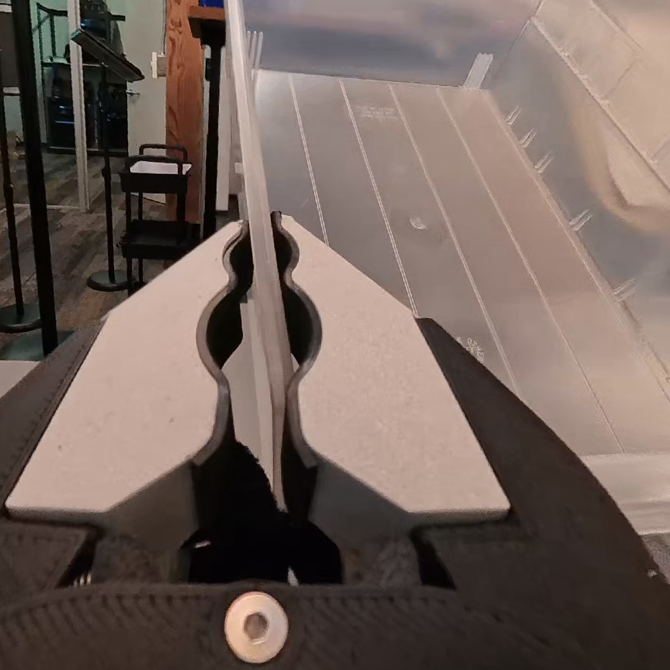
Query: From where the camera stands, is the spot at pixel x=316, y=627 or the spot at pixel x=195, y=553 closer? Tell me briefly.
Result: Closer: the spot at pixel x=316, y=627
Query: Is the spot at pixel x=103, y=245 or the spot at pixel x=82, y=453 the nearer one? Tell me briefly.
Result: Going with the spot at pixel x=82, y=453.
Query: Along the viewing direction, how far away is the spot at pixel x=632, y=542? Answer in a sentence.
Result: I'd say 70 millimeters.
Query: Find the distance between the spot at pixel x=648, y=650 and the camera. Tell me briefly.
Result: Maybe 61 millimeters.
